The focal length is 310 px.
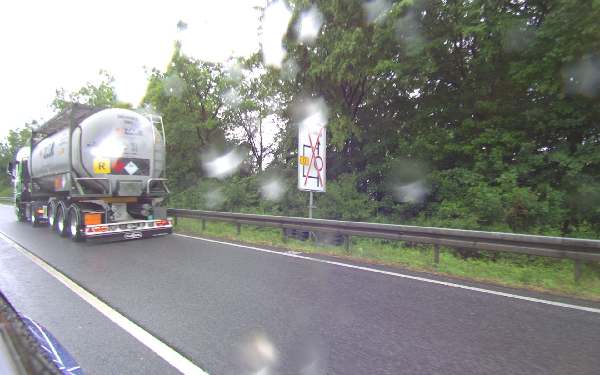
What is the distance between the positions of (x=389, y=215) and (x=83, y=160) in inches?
362

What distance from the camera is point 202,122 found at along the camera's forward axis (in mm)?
20438

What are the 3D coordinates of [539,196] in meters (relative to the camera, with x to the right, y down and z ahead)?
(5.37, 0.21, 6.87)

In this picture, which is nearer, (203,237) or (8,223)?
(203,237)

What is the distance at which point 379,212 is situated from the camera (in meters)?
10.8

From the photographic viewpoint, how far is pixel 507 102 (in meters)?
8.33

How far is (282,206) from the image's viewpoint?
38.6 feet

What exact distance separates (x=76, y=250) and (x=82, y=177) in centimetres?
190

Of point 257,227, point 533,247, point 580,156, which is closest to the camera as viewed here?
point 533,247

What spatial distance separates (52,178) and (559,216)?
584 inches

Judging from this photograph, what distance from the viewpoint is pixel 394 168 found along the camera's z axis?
9.70 meters

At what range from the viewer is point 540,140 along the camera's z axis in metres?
7.84

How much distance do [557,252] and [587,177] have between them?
129 inches

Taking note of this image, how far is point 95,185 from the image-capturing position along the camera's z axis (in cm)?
784

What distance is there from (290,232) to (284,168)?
7.86 metres

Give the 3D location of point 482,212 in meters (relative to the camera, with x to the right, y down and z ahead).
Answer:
(4.48, 0.60, 7.44)

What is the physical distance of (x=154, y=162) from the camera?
28.5 feet

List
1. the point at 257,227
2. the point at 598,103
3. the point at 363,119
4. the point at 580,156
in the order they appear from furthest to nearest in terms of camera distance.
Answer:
the point at 363,119
the point at 257,227
the point at 598,103
the point at 580,156

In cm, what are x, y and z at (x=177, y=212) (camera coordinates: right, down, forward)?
(-342, 74, 906)

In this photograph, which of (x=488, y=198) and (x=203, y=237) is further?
(x=203, y=237)

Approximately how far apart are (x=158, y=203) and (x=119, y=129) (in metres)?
2.19

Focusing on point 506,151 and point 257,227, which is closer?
point 506,151

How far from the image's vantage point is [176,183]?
31.9 feet
